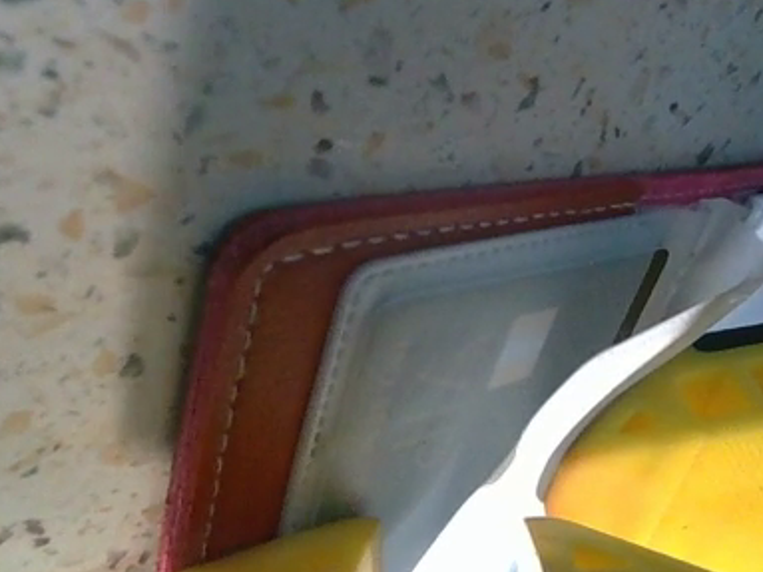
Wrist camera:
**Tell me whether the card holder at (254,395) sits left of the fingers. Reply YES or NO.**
YES

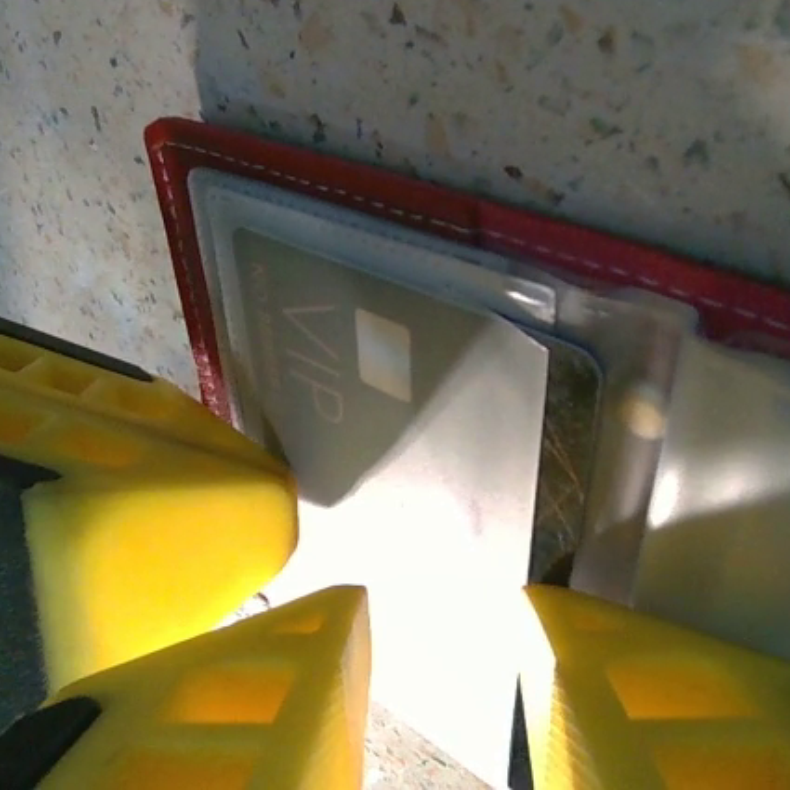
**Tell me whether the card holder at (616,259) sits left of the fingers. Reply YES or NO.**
NO

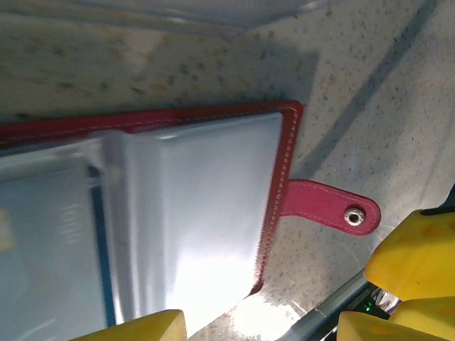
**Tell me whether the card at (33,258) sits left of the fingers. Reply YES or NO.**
YES

